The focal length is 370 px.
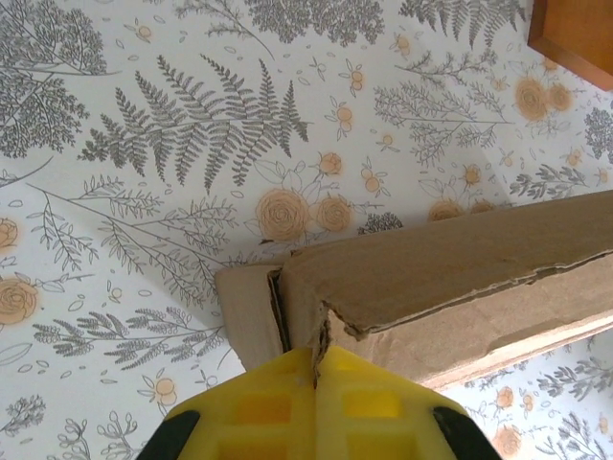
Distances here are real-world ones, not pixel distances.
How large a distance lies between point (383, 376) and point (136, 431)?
22.0 centimetres

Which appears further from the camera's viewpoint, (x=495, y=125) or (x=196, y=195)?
(x=495, y=125)

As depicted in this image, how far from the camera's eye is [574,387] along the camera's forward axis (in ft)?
1.157

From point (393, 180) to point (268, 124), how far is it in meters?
0.112

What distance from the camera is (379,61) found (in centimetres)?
32.0

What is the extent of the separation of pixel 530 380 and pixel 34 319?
392mm

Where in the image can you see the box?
[431,278]

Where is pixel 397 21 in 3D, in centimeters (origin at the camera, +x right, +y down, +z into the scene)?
(7.8, -18.7, 33.1)

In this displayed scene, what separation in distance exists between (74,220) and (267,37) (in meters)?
0.192

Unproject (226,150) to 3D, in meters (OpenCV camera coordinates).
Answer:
(-0.060, -0.057, 0.268)

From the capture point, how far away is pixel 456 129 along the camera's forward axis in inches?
13.36

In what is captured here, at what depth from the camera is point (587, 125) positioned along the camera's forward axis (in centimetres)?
40.0

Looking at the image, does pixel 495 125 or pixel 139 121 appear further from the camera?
pixel 495 125

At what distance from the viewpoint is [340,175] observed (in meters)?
0.296

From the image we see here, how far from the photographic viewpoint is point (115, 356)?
0.231 meters

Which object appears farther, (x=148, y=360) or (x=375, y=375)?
(x=148, y=360)

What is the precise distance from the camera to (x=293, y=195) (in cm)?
28.1

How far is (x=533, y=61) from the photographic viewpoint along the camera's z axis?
0.383 metres
